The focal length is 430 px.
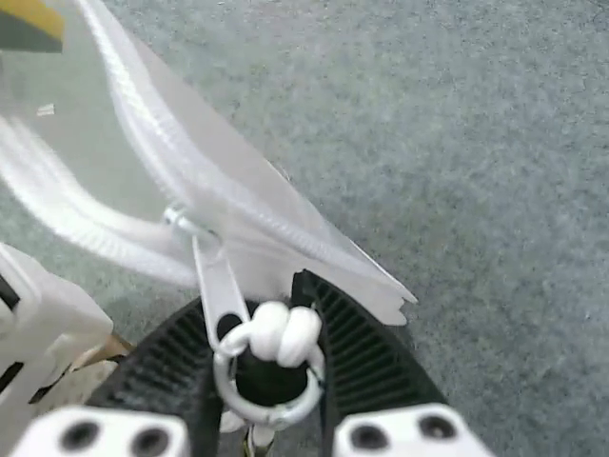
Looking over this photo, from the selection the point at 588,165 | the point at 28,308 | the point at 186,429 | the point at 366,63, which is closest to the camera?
the point at 186,429

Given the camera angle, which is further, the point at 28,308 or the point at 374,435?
the point at 28,308

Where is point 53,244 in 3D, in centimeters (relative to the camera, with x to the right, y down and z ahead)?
(-18.0, 1.5, 32.0)

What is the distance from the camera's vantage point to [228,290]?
0.368 ft

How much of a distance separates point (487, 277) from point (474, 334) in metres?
0.037

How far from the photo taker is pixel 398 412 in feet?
0.261

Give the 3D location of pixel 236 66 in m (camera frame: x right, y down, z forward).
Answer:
(-0.053, -0.134, 0.368)

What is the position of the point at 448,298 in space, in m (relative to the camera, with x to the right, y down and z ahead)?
(0.094, 0.047, 0.271)

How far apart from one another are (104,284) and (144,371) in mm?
234

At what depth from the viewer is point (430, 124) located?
0.323 metres

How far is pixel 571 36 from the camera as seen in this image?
34.1 cm

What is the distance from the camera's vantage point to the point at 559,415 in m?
0.239

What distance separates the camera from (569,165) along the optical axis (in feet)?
0.976

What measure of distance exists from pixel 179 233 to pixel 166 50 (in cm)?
32.6

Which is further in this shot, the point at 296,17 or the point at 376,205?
the point at 296,17

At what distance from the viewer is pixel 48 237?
0.323 meters

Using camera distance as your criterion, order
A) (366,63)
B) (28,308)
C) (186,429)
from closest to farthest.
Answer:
(186,429)
(28,308)
(366,63)

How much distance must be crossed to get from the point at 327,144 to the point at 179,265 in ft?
0.754

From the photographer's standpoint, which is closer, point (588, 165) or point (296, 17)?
point (588, 165)

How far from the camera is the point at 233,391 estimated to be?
0.099m

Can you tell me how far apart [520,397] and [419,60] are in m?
0.253

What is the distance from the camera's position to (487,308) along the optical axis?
0.872 feet

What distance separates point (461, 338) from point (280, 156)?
0.176 m
